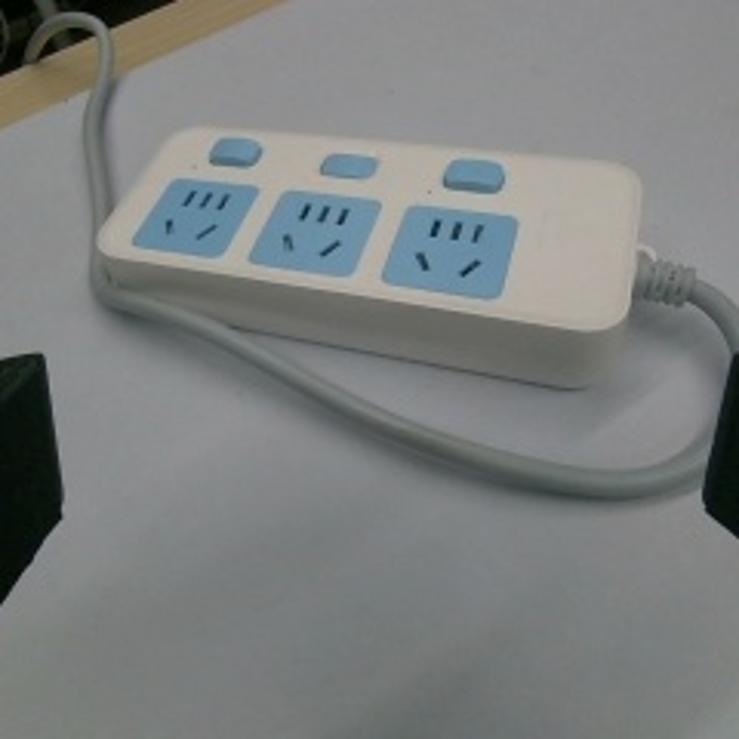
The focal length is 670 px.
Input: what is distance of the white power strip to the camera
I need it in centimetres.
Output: 19.4
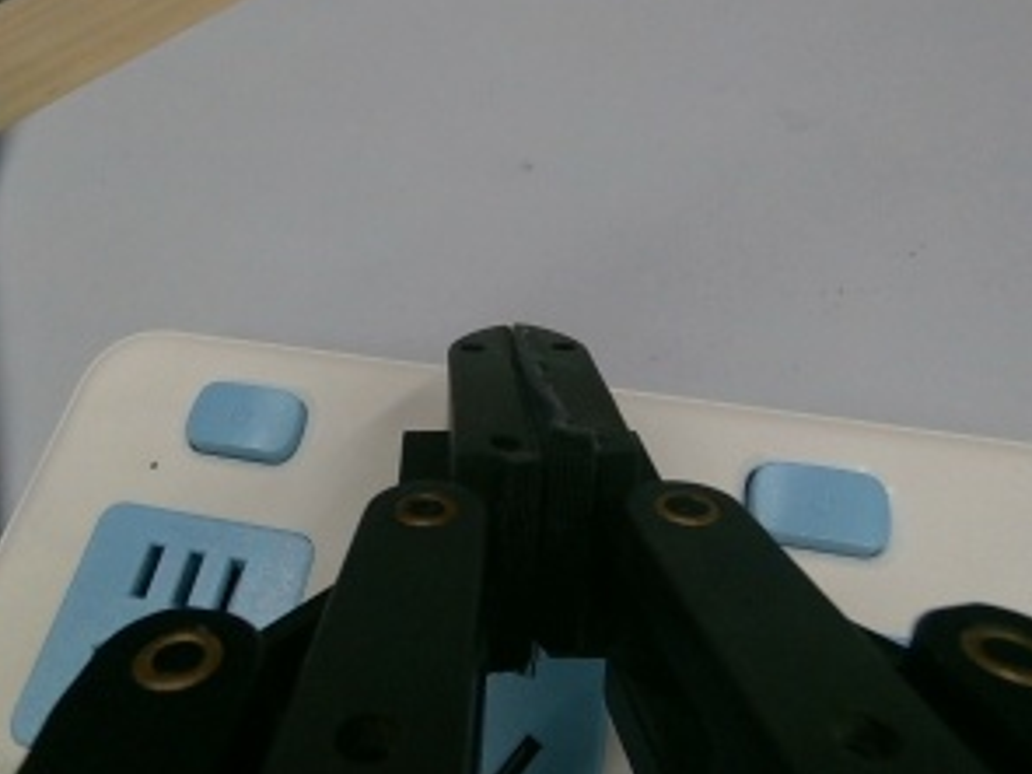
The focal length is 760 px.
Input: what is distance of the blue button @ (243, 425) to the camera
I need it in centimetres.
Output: 11.7
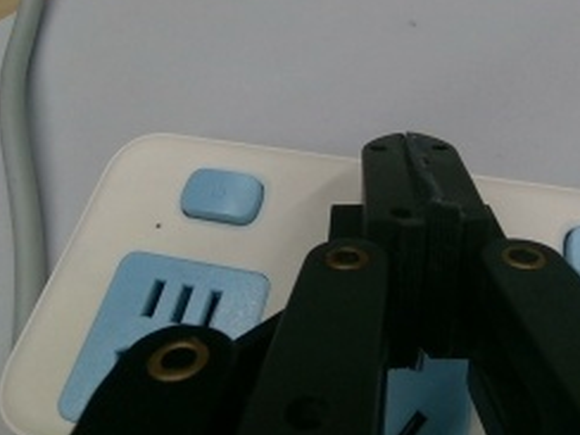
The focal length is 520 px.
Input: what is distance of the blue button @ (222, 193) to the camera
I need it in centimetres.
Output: 11.6
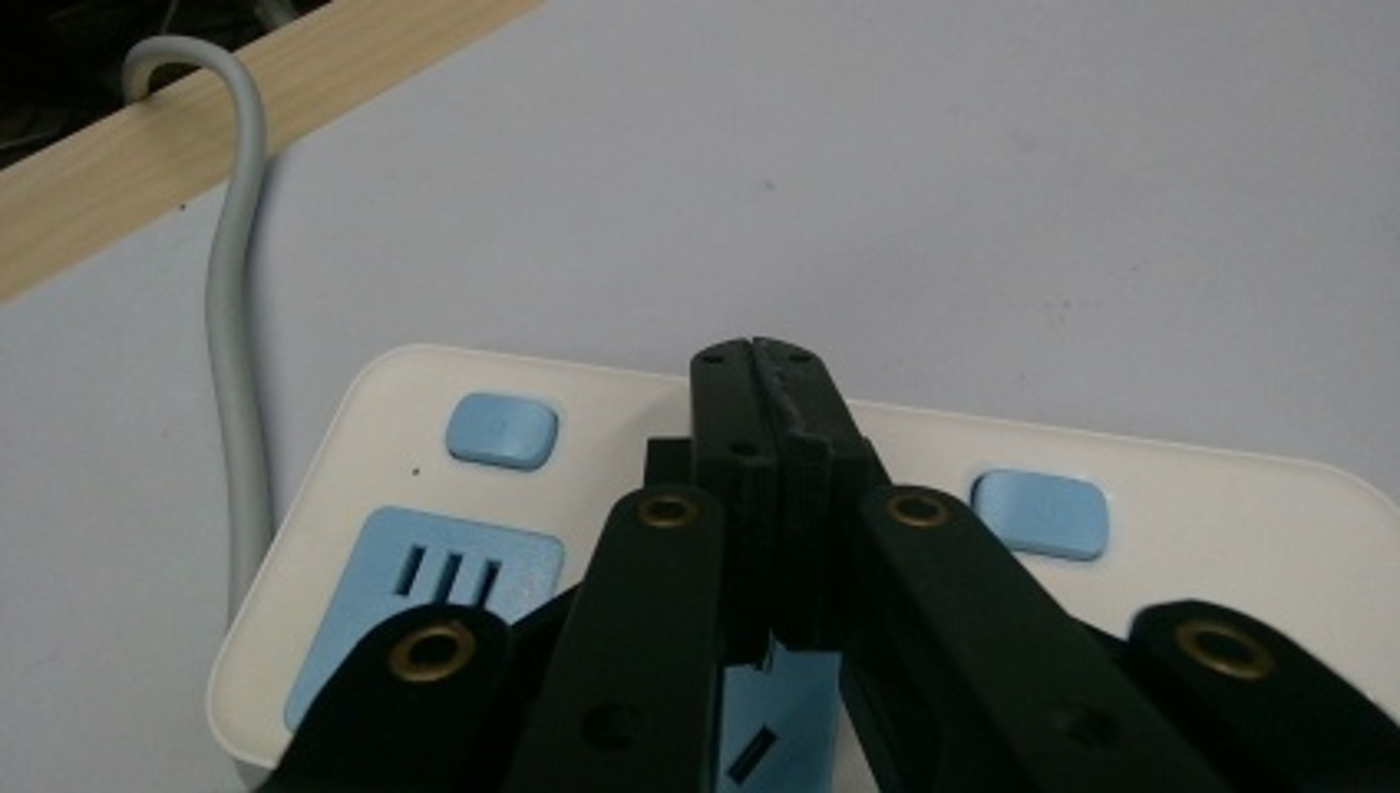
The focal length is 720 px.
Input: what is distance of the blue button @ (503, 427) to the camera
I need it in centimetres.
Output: 11.8
